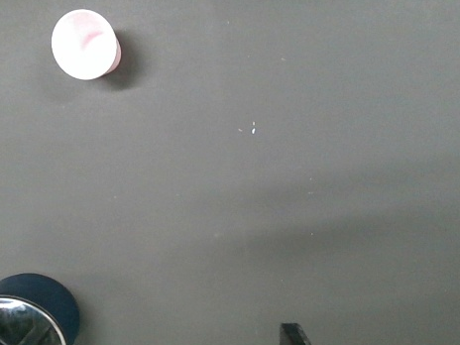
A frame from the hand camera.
Measured side to side, is the cup located at column 85, row 47 larger than 1 inch? Reply YES or NO. -> YES.
Depth reading at the cup located at column 85, row 47? No need to be exact. Say it as you would aloud. -> Eighteen inches.
